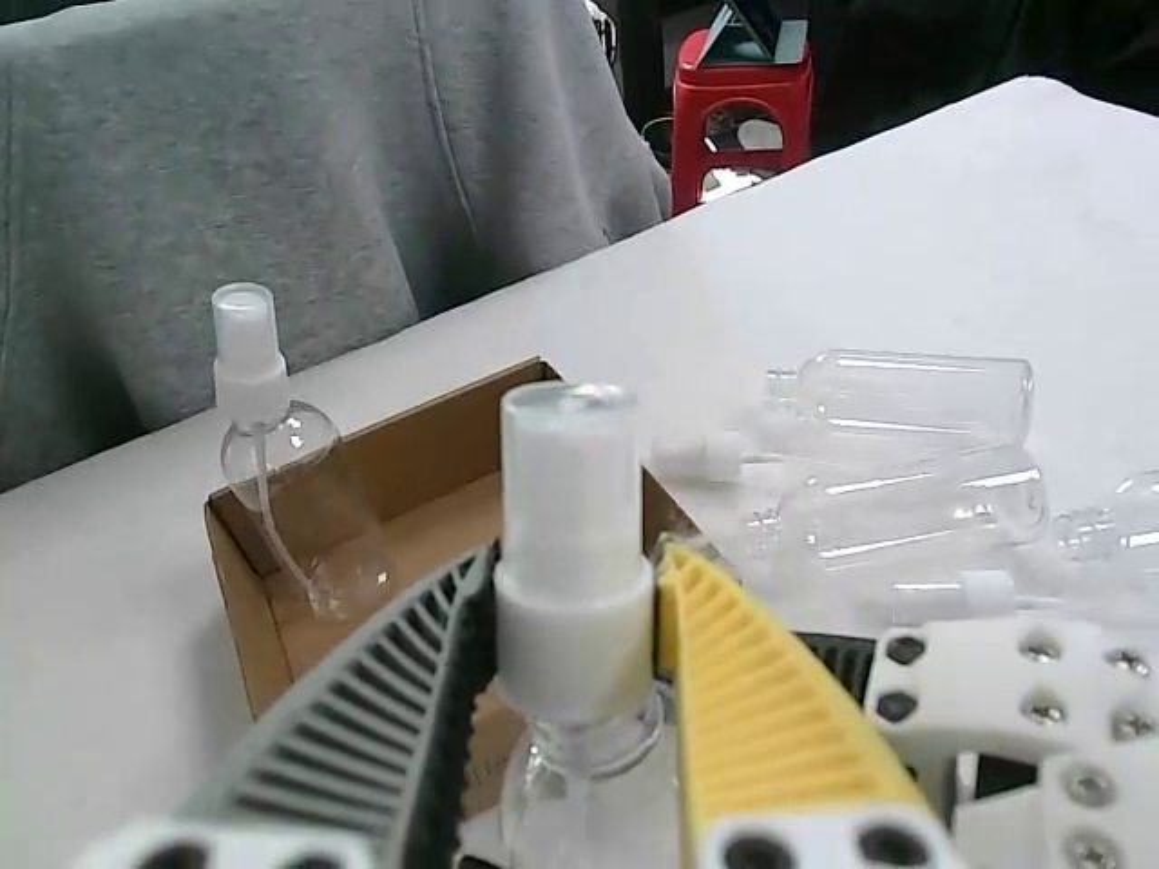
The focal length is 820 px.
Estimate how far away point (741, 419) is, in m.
0.389
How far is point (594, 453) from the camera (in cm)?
11.0
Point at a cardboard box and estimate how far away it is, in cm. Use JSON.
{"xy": [424, 462], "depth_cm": 36.4}
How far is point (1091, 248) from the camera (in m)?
0.455
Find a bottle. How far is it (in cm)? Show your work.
Position in the image: (283, 466)
Edges: (229, 481), (335, 429)
Size in pixels = √((335 - 229)² + (481 - 429)²) = 118 px
Real size ≈ 4.1 cm
Depth = focal length · real size / size in pixels = 820 · 4.1 / 118 = 28.5 cm
